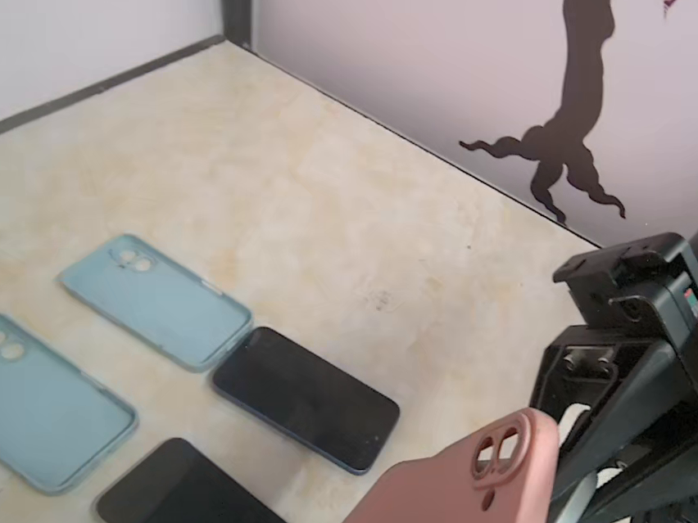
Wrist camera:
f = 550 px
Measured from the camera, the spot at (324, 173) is 0.69 m away.
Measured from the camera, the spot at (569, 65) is 0.68 m away.
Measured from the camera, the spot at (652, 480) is 0.17 m away.
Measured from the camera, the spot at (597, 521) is 0.17 m away.
